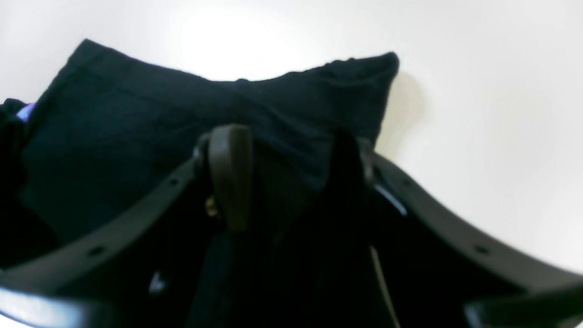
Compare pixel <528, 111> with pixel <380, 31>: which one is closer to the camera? pixel <528, 111>
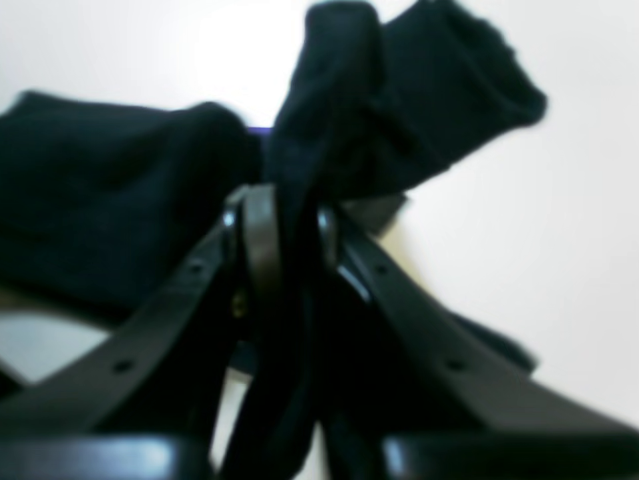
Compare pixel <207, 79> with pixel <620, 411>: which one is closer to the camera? pixel <620, 411>
